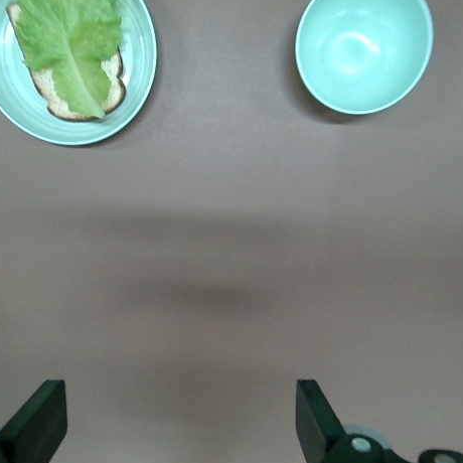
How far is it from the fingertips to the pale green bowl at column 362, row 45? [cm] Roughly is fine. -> 42 centimetres
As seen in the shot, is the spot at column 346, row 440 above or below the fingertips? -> below
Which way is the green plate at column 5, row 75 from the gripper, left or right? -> left
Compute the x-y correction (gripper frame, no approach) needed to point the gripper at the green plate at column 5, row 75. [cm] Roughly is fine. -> 22 centimetres left, 22 centimetres up
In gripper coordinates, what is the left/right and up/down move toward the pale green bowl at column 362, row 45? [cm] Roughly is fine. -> 18 centimetres right, 25 centimetres up
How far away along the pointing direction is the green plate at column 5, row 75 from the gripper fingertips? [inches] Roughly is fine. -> 12 inches
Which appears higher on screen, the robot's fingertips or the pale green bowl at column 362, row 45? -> the pale green bowl at column 362, row 45
